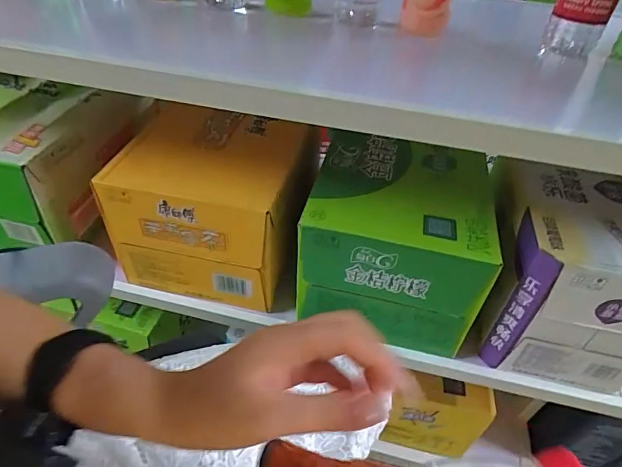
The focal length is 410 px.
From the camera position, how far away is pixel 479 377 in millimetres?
602

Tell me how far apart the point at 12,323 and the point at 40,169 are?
14.63 inches

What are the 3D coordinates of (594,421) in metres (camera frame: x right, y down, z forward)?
(0.495, 0.329, 0.723)

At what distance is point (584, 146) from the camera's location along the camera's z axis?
34.7 cm

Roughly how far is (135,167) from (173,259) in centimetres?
14.0

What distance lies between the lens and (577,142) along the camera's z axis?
34.7cm

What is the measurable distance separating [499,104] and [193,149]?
17.60 inches

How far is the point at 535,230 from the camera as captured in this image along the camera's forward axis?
19.58 inches

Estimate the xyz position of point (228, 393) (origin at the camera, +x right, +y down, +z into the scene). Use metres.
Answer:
(-0.046, 0.089, 0.230)

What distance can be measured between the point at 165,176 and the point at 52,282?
0.629ft

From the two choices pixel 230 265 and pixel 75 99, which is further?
pixel 75 99

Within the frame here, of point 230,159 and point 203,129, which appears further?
point 203,129

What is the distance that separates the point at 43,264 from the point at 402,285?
0.42 metres

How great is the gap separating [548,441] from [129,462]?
772mm

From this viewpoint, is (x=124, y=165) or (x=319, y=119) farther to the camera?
(x=124, y=165)

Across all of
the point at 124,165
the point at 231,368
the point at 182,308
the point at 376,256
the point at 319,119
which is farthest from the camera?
the point at 182,308

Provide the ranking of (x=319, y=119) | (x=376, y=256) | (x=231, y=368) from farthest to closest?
(x=376, y=256) > (x=319, y=119) > (x=231, y=368)

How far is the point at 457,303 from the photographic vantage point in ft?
1.73

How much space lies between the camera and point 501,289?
21.30 inches

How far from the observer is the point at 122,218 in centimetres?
57.2

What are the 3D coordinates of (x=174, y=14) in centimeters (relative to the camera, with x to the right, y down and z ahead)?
(-18.9, -30.3, 57.3)

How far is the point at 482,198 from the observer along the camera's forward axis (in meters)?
0.56

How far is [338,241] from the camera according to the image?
19.99 inches
